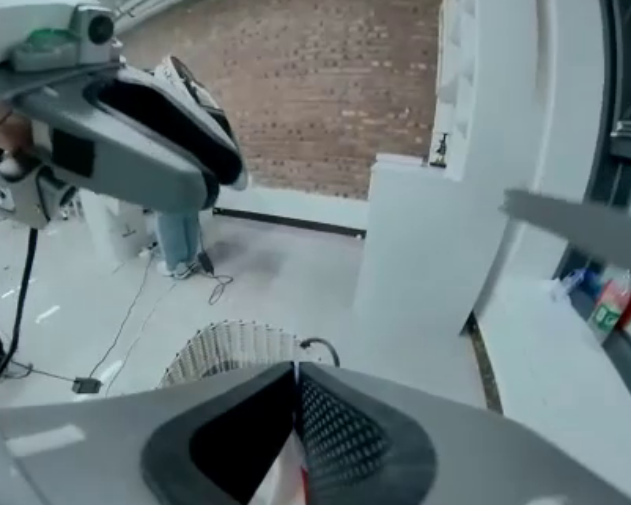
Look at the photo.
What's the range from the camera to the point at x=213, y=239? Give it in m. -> Approximately 2.02 m.
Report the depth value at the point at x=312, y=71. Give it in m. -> I'd say 1.74 m.
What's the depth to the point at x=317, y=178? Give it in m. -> It's about 2.16 m away.
